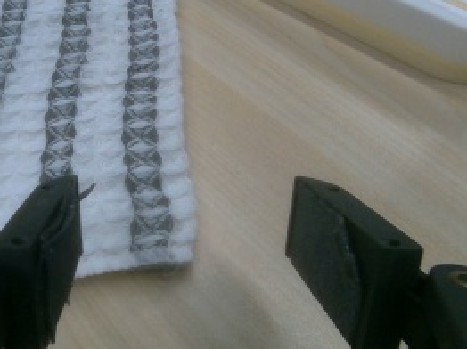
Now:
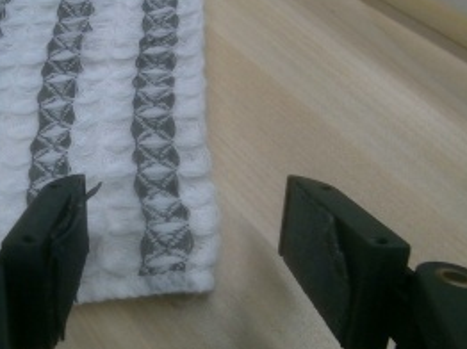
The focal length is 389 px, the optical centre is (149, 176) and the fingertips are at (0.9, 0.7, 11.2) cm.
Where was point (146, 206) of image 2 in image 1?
[135, 198]
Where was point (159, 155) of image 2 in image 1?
[145, 158]
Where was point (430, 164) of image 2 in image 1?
[373, 156]
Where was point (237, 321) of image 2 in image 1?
[215, 289]
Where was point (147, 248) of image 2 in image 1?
[135, 230]
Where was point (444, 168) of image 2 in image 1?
[385, 159]
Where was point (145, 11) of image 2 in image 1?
[131, 45]
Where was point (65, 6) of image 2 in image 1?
[65, 44]
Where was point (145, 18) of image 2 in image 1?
[131, 50]
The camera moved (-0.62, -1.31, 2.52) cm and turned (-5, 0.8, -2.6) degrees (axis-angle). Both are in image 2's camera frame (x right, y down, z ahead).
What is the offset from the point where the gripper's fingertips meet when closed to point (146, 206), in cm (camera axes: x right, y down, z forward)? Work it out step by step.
Match in image 1: (135, 198)
Lens distortion: small
Corrected for the turn = (135, 198) rotated by (5, -0.8, 2.6) degrees = (129, 163)
Disparity in y = 163 − 206 = -43 px
Pixels from centre = 163 − 176 = -13 px
Depth = (focal length × move down − pixels from centre × move ahead) / disparity = (389 × (-1.31) − (-13) × 2.52) / (-43) = (-509.59 − (-32.76)) / (-43) = -476.83 / (-43) = 11.1 cm
Right of the camera = (x − centre x) × depth / focal length = (146 − 149) × 11.1 / 389 = -0.1 cm
Down from the camera = (y − centre y) × depth / focal length = (206 − 176) × 11.1 / 389 = 0.9 cm
Offset = (right, down, depth) − fingertips = (-0.1, 0.9, 11.1) − (0.9, 0.7, 11.2) = (-1.0, 0.2, -0.1) cm
Between the fingers? yes
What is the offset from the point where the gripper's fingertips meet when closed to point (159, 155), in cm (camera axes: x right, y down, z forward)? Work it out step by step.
Match in image 1: (145, 158)
Lens distortion: small
Corrected for the turn = (145, 158) rotated by (5, -0.8, 2.6) degrees = (141, 123)
Disparity in y = 123 − 155 = -32 px
Pixels from centre = 123 − 176 = -53 px
Depth = (focal length × move down − pixels from centre × move ahead) / disparity = (389 × (-1.31) − (-53) × 2.52) / (-32) = (-509.59 − (-133.56)) / (-32) = -376.03 / (-32) = 11.8 cm
Right of the camera = (x − centre x) × depth / focal length = (159 − 149) × 11.8 / 389 = 0.3 cm
Down from the camera = (y − centre y) × depth / focal length = (155 − 176) × 11.8 / 389 = -0.6 cm
Offset = (right, down, depth) − fingertips = (0.3, -0.6, 11.8) − (0.9, 0.7, 11.2) = (-0.6, -1.3, 0.6) cm
Between the fingers? maybe
